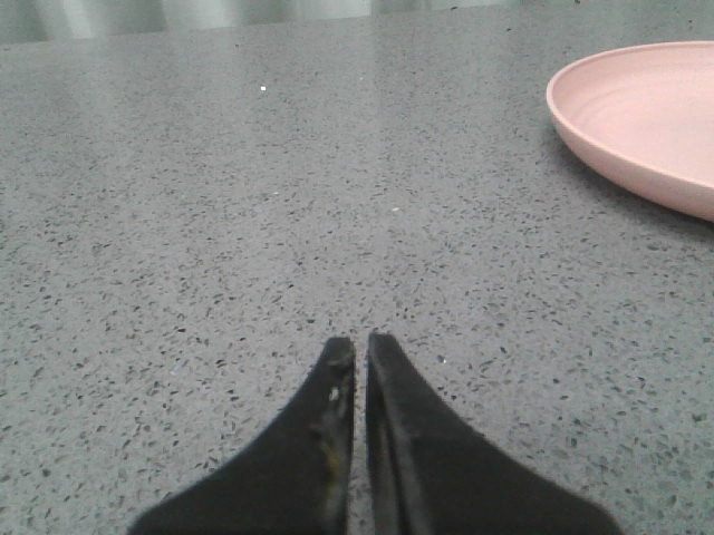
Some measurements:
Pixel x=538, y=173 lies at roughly 11.1 inches from the camera.
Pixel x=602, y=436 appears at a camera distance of 6.1 inches.
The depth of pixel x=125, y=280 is 8.9 inches.
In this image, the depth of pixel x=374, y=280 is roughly 8.6 inches.
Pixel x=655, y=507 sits 5.4 inches from the camera.
